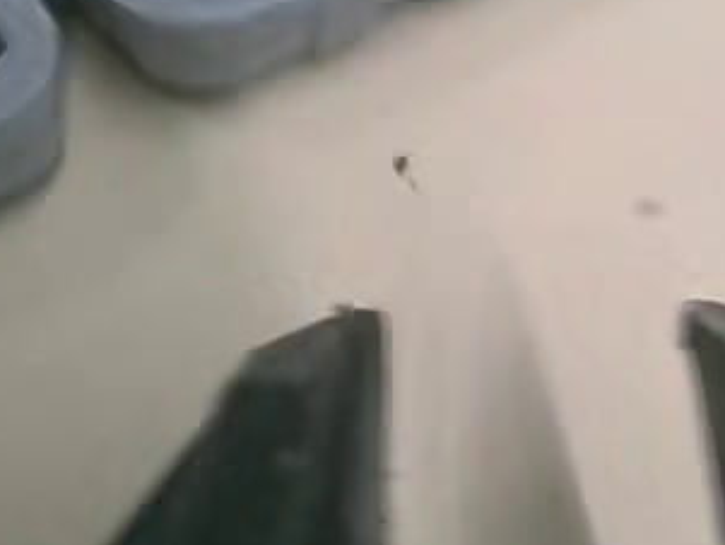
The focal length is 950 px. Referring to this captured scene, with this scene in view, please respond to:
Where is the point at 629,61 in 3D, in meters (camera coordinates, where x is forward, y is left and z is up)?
(0.173, -0.050, 0.039)

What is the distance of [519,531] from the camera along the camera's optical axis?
0.411 ft

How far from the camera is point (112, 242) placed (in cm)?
14.6

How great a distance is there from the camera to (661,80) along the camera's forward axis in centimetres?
17.1

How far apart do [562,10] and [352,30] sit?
0.04m

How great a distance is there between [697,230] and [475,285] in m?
0.04

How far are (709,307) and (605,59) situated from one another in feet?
0.29

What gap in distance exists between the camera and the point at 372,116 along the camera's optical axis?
0.531 ft

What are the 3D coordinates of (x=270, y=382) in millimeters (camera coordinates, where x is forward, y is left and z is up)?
(80, 7, -9)

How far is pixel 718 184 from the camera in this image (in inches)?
6.24

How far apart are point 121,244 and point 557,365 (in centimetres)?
6.7

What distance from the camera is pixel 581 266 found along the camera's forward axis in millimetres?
148

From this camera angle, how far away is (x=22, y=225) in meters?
0.14

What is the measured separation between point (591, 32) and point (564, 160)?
3.3 cm

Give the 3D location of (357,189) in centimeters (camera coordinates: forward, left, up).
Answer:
(15.4, 0.1, 1.3)

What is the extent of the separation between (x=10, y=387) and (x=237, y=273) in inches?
1.33

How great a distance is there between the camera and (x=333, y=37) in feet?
0.53

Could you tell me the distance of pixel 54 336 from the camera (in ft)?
0.45
